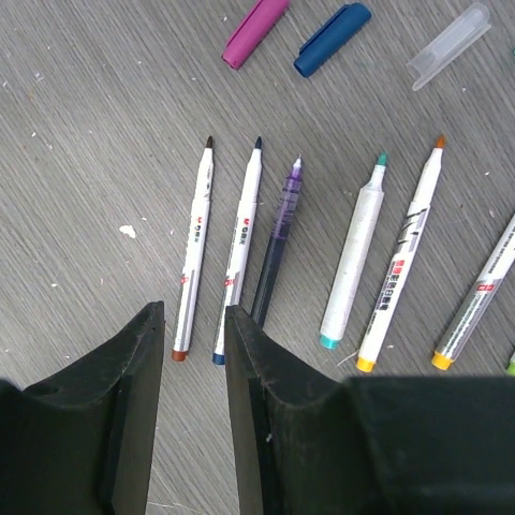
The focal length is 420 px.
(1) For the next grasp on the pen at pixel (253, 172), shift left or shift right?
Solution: right
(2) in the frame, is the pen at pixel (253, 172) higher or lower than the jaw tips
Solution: higher
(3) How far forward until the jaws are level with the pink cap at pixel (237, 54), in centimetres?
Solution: 14.4 centimetres
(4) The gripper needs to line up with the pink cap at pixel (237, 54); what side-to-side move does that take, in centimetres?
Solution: right: 2.2 centimetres
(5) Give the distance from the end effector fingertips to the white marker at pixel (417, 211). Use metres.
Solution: 0.146 metres
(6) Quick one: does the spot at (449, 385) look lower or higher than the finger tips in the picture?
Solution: lower
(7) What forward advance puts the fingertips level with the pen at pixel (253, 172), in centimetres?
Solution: 10.6 centimetres
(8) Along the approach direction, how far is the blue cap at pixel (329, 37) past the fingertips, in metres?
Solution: 0.143 metres
